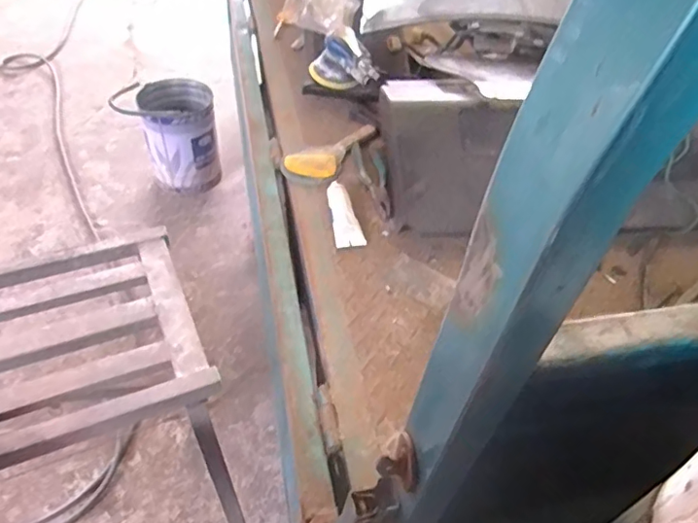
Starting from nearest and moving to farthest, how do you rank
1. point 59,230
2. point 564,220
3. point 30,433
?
1. point 564,220
2. point 30,433
3. point 59,230

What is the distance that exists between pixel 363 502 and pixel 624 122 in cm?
39.9

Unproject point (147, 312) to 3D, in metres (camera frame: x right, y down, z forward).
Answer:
(-0.319, 0.081, 0.865)

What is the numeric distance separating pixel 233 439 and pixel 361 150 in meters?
0.848

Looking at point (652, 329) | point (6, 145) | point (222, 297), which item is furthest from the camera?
point (6, 145)

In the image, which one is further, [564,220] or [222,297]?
[222,297]

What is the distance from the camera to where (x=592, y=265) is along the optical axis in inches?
8.52

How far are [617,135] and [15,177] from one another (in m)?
2.498

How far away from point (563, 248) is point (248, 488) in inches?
52.91

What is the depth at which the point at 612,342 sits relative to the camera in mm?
330

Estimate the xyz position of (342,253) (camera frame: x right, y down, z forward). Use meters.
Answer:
(-0.011, -0.014, 0.936)

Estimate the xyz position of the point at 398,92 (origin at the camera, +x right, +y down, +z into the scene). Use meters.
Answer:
(0.095, -0.326, 1.056)

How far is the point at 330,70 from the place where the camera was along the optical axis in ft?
4.016

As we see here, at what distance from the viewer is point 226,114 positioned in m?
2.449

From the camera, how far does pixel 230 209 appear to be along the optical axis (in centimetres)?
211.4

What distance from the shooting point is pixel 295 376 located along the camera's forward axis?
0.786 metres

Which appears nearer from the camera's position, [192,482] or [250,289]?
[192,482]

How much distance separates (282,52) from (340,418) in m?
1.040

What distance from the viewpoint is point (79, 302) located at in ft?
2.946

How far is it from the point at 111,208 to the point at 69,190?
250mm

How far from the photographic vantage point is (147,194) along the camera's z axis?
2.124 metres

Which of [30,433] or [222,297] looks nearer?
[30,433]

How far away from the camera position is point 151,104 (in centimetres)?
207.3
